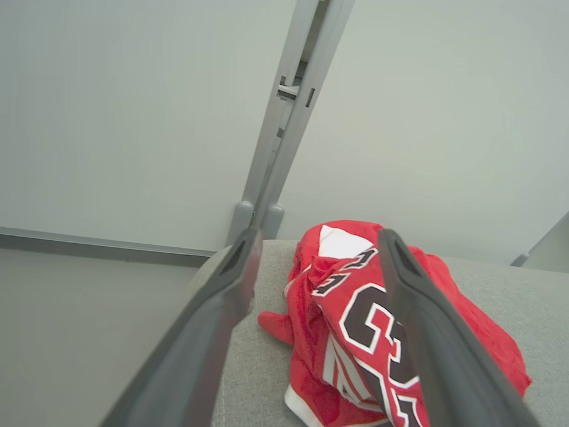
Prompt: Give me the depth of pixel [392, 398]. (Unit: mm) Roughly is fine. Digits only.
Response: 157

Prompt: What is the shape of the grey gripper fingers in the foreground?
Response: Long and narrow

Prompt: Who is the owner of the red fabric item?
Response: The photo does not show who owns it.

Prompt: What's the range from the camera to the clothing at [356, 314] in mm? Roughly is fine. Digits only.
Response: 178

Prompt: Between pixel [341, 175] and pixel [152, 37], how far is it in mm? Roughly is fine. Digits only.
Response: 422

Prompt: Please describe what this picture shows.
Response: The picture shows a crumpled red garment with white and black markings lying on a grey surface, with two grey gripper fingers in front of it and pale panels behind it.

